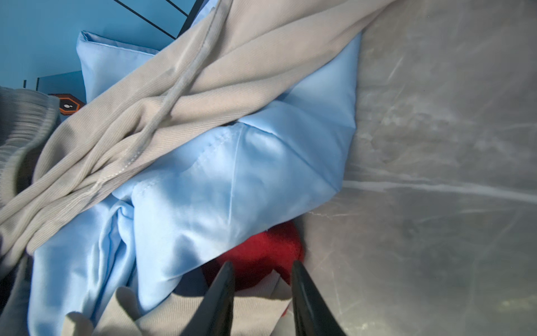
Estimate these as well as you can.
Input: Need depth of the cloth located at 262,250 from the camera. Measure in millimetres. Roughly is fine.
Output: 121 millimeters
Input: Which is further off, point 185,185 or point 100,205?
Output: point 100,205
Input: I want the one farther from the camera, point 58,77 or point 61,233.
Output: point 58,77
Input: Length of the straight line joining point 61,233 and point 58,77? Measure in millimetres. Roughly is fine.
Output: 268 millimeters
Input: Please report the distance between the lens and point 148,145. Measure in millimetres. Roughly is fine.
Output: 121 millimeters
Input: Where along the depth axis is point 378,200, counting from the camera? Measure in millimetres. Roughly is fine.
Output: 111 millimeters
